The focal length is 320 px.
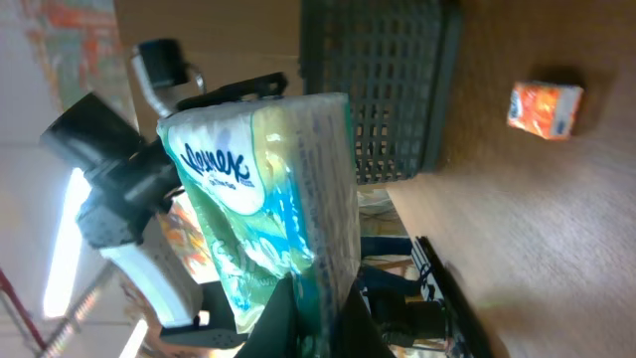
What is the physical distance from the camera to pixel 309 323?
0.255ft

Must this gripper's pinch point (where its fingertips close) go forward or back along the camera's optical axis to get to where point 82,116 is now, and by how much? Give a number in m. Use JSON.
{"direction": "forward", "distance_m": 0.215}

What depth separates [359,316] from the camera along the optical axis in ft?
0.23

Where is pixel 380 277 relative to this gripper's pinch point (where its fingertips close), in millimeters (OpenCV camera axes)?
(114, 141, 471)

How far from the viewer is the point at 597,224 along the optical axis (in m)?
0.30

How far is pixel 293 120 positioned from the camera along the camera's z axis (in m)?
0.07

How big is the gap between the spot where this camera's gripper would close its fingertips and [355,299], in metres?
0.02

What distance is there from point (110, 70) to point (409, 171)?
8.168 ft

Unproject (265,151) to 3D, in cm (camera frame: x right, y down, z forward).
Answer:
(-1.1, -0.6, 7.0)

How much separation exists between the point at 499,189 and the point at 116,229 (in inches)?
19.59

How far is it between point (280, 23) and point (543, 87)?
33.48 inches

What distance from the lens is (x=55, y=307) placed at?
2266 millimetres

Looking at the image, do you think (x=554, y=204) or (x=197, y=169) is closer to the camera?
(x=197, y=169)

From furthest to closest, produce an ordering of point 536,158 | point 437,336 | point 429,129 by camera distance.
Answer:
point 429,129
point 437,336
point 536,158

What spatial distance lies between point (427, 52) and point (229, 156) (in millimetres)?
586

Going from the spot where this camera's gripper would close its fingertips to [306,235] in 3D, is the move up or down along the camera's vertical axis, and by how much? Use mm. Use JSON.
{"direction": "up", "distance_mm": 22}

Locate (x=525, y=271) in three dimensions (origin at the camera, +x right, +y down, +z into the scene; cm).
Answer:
(26.4, 11.8, 40.1)

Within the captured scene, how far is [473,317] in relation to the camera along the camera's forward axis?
517 millimetres

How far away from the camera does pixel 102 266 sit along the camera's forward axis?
2.79 m

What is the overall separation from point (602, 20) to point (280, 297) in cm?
40.1

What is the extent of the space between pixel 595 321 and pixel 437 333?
26.9 cm

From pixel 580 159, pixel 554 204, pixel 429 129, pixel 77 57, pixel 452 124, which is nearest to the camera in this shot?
pixel 580 159

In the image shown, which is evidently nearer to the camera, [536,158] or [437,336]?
[536,158]

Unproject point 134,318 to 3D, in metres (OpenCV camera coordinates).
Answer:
(-1.712, 1.337, 3.032)

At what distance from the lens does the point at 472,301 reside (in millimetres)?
521

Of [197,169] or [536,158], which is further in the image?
[536,158]

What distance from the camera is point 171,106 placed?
0.31m
